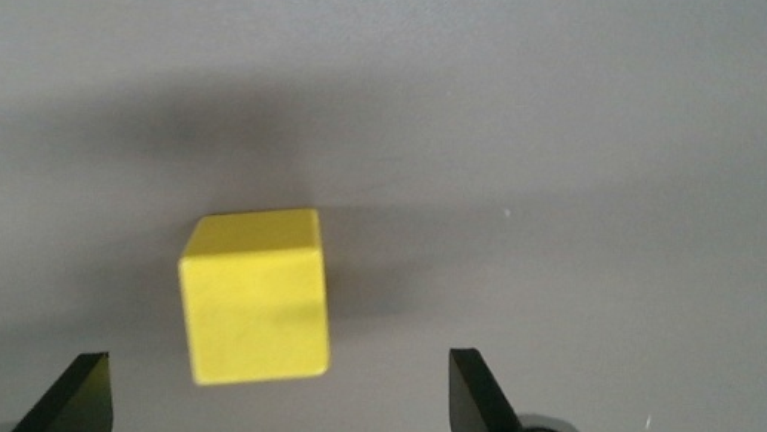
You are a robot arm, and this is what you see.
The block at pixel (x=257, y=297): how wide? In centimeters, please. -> ~5.0 centimeters
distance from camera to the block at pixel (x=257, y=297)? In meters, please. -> ~0.201 meters
